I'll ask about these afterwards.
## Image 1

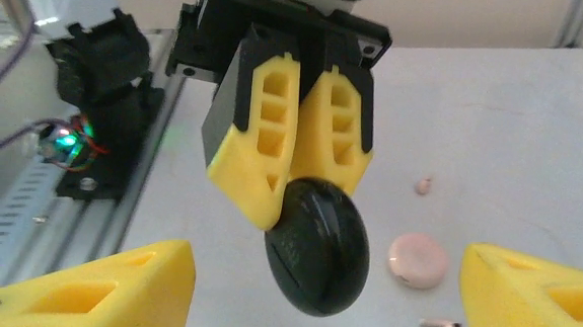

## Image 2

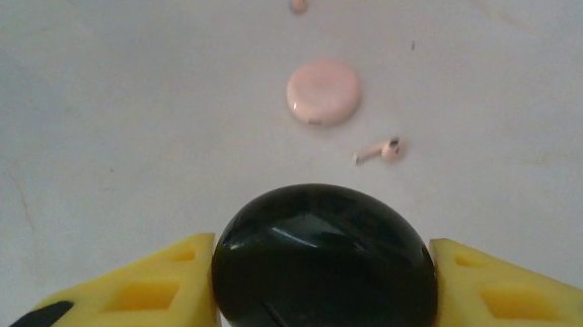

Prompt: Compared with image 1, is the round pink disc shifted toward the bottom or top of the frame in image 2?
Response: Top.

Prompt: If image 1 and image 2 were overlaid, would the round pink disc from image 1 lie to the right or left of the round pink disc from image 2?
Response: Right.

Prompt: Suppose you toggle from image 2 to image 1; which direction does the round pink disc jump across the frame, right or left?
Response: Right.

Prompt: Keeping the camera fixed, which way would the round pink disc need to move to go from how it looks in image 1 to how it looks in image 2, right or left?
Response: Left.

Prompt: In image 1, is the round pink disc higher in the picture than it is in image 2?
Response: No.

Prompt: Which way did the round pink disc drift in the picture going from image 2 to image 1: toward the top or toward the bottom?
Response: Toward the bottom.

